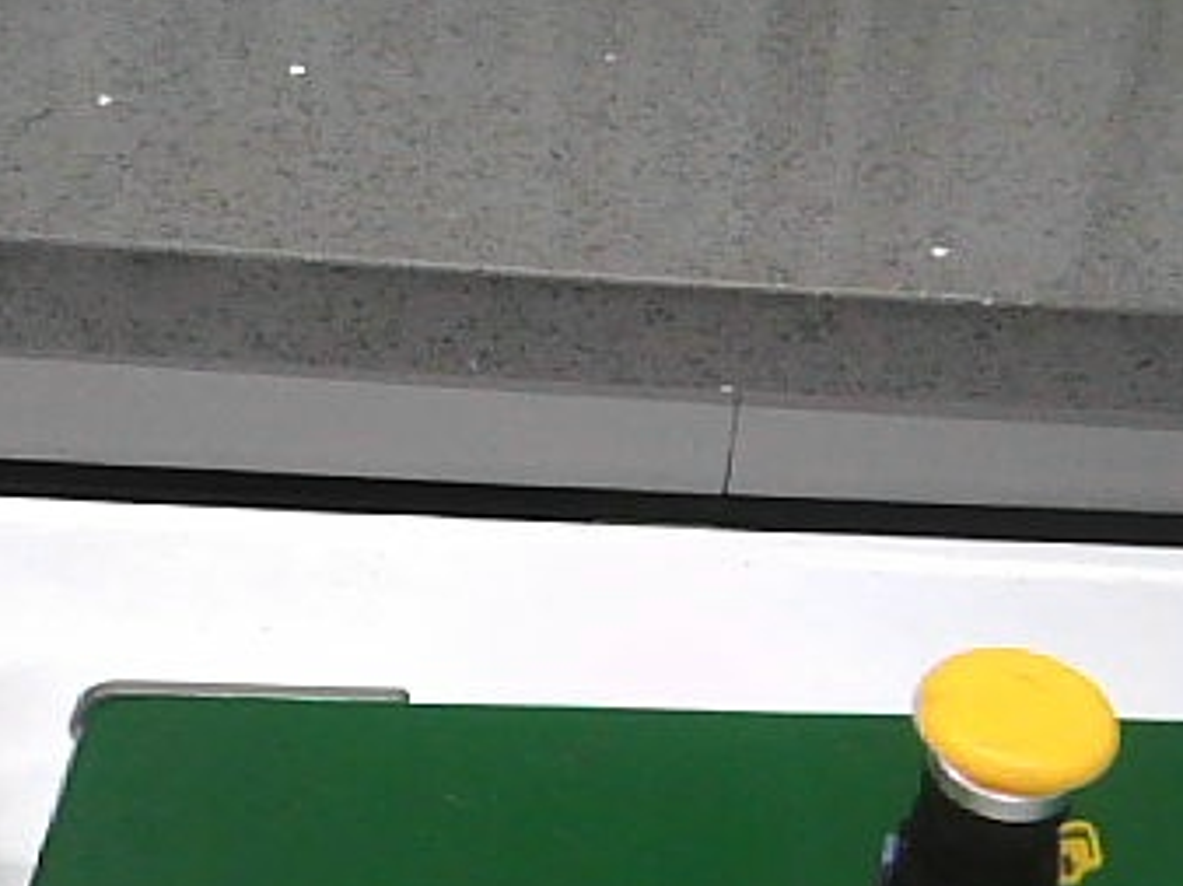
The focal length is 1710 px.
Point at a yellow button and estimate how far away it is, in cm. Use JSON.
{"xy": [1023, 723], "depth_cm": 32.4}
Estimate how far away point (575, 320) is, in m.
0.557
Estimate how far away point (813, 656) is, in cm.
56.1
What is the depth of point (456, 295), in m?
0.550
